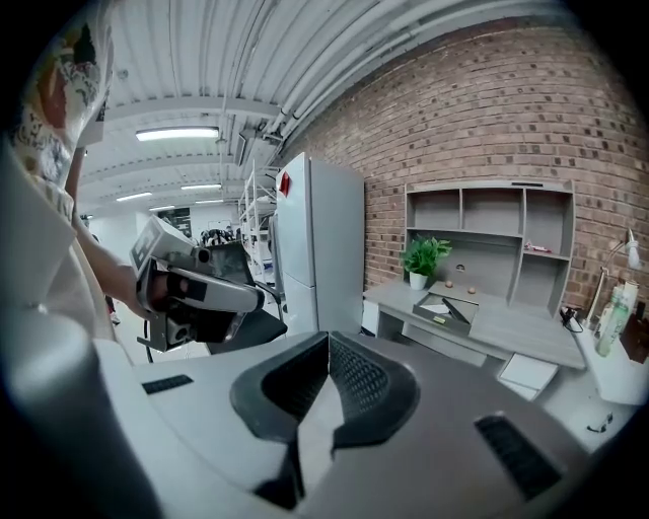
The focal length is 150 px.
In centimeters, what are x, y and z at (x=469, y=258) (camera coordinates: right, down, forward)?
(80.6, -0.7, 68.3)

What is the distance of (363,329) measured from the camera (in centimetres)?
145.6

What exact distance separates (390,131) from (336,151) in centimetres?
67.3

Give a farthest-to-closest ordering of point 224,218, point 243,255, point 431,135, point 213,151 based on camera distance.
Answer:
point 224,218, point 213,151, point 243,255, point 431,135

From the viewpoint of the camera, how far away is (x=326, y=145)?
153.9cm

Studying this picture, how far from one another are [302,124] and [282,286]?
2391mm

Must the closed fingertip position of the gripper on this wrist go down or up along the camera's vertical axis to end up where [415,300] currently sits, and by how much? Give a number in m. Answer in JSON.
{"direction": "down", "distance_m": 0.142}

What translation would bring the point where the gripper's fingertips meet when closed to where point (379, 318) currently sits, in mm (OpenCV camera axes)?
(295, 266, 670)

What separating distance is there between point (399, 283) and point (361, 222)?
0.573 m

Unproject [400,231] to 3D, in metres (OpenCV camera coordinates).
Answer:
(0.534, -0.209, 1.041)

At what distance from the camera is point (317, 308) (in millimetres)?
1075

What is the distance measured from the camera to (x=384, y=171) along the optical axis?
3.412 feet

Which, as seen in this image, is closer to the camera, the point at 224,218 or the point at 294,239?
the point at 294,239

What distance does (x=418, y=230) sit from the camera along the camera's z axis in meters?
0.895

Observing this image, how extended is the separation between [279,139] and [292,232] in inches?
83.43

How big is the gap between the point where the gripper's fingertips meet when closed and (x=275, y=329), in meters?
0.982

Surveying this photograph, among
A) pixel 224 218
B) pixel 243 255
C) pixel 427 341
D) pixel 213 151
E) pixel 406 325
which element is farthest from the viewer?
pixel 224 218

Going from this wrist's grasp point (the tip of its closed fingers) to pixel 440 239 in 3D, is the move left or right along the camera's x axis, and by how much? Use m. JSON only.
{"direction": "right", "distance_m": 0.688}

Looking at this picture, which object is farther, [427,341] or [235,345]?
[427,341]

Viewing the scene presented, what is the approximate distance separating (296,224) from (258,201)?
1377 millimetres

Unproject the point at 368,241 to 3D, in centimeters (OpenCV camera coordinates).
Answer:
(36.5, -16.1, 129.7)

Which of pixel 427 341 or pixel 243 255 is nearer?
pixel 427 341

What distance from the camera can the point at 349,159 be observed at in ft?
4.273

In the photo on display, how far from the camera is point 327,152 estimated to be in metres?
1.545

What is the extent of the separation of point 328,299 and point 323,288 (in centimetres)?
10.6

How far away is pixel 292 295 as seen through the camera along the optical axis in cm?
127.3

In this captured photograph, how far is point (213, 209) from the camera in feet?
13.226
